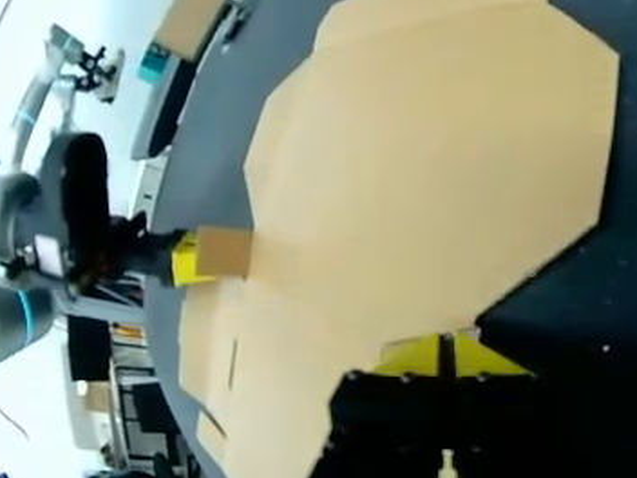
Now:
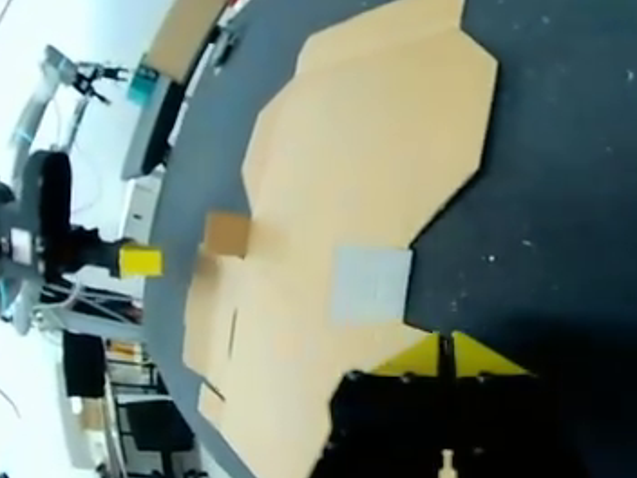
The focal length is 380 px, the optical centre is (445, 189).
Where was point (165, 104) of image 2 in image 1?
[174, 82]
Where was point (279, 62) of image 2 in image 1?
[295, 37]
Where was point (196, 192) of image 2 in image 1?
[201, 182]
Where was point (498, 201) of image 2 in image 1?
[622, 257]
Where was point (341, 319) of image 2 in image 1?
hidden
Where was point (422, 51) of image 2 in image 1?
[491, 24]
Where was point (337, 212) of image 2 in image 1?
[368, 240]
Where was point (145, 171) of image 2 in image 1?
[152, 152]
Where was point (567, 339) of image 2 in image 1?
out of view
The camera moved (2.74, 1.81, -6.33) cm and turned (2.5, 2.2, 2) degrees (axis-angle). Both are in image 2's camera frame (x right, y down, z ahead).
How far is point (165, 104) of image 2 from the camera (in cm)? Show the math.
Match in image 1: (174, 82)
Lens distortion: too large to triangulate
Depth by eye ~ 102.1 cm
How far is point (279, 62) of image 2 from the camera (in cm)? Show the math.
Match in image 1: (295, 37)
Lens distortion: too large to triangulate
Depth by eye ~ 38.1 cm
